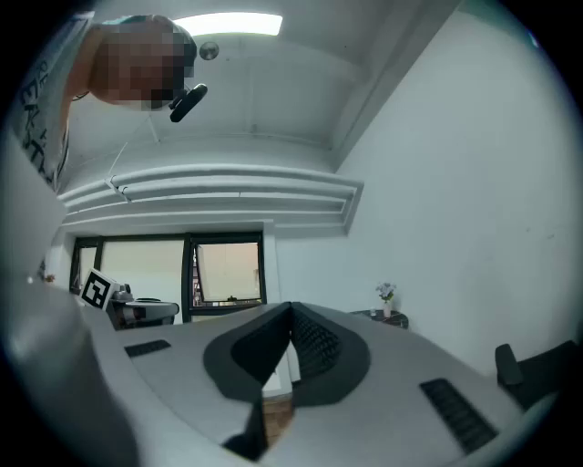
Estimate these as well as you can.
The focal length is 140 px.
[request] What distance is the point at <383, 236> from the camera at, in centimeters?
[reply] 118.2
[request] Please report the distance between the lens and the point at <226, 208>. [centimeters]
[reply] 141.7
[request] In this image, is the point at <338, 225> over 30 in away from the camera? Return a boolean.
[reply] True
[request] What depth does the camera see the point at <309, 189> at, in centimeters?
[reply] 139.0
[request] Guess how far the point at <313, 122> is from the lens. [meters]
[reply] 1.880
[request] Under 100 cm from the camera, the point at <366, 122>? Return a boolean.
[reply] False
